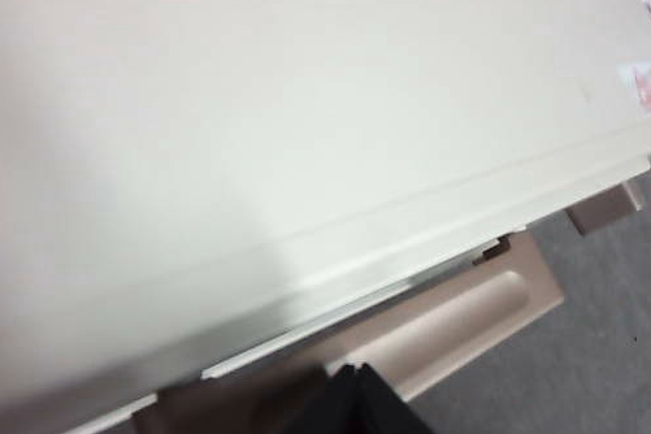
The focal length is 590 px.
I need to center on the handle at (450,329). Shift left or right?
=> Confirmed: right.
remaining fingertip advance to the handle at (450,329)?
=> Around 2.8 cm to go.
